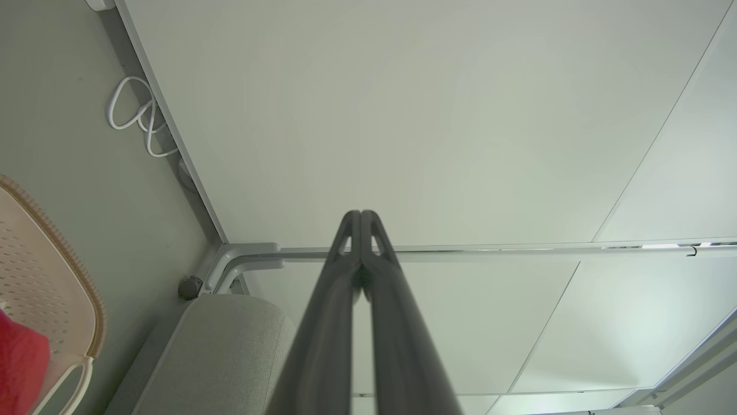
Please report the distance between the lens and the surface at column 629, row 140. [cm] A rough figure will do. About 68 cm.
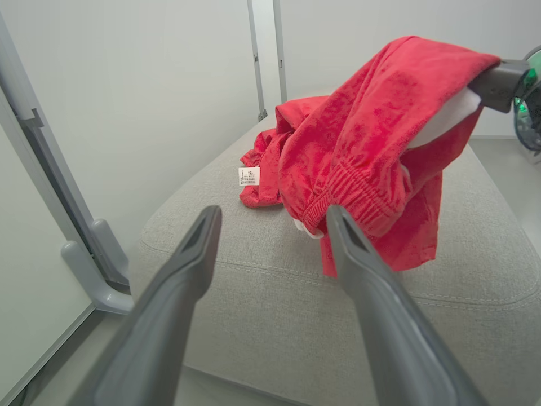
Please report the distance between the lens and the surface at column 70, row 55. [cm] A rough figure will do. About 55 cm.
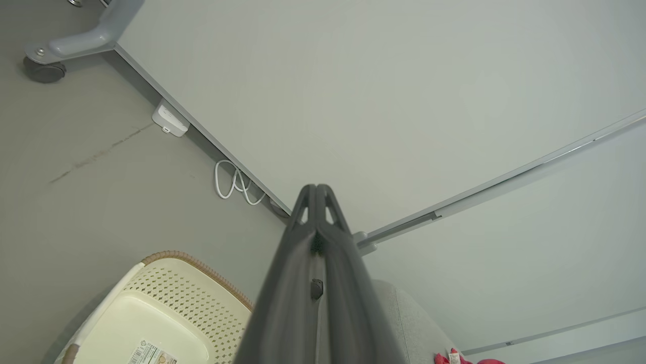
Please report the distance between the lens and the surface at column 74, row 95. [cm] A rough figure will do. About 53 cm.
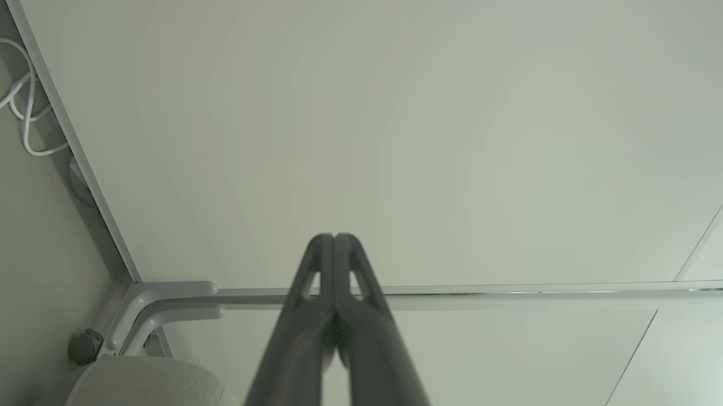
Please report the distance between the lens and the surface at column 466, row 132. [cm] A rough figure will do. About 69 cm.
